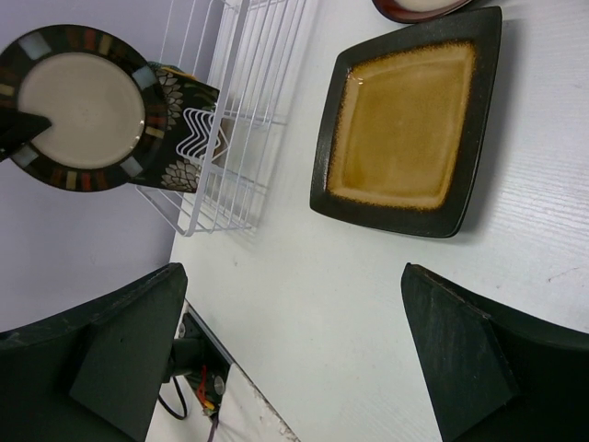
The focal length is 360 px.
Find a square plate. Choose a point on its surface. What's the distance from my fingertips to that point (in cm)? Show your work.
Where the fingertips would meet: pixel (291, 270), depth ≈ 14.9 cm
Square plate: pixel (406, 112), depth ≈ 36.1 cm
Ahead = object depth - fingertip depth = 36.1 - 14.9 = 21.2 cm
Right of the fingertips ≈ 11.5 cm
Down from the fingertips ≈ -12.7 cm
Straight-line distance = sqrt(ahead^2 + right^2 + down^2) = sqrt(21.2^2 + 11.5^2 + (-12.7)^2) = 27.3 cm
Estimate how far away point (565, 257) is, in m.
0.249
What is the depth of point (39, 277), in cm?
73.1
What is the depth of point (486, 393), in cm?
8.2
